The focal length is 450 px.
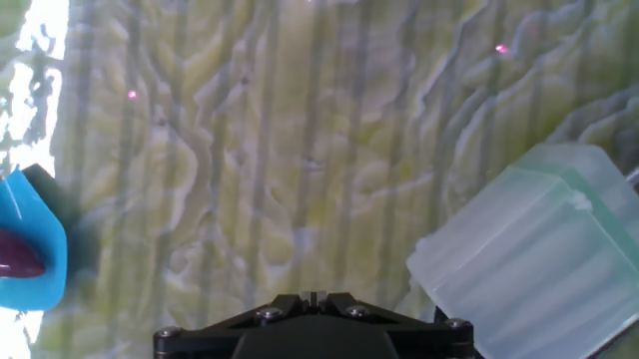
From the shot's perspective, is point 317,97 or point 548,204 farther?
point 317,97

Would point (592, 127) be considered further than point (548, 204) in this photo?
Yes

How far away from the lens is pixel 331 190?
40.8 cm

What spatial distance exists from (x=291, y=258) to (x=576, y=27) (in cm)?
33.2

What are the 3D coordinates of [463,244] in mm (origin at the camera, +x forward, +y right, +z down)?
(356, 111, 55)

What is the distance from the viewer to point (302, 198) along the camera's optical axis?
16.04 inches

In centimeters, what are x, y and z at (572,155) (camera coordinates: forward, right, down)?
(33.3, 18.4, -1.5)

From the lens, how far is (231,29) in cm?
39.8

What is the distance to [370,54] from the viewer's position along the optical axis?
40.3 centimetres

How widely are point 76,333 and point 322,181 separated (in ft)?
0.850

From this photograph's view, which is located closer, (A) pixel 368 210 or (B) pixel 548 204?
(B) pixel 548 204

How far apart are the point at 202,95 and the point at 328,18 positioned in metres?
0.131

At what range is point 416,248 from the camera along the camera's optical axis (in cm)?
41.3

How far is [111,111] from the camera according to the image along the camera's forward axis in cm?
39.8

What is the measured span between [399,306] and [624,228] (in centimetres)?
19.0

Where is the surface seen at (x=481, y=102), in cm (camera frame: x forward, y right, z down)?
(40.9, 14.4, -6.6)

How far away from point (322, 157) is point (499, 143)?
0.161 meters

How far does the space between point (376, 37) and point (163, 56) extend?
0.620ft

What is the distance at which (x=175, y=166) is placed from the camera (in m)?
0.402

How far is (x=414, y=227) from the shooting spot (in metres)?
0.412

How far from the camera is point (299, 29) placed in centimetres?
40.0
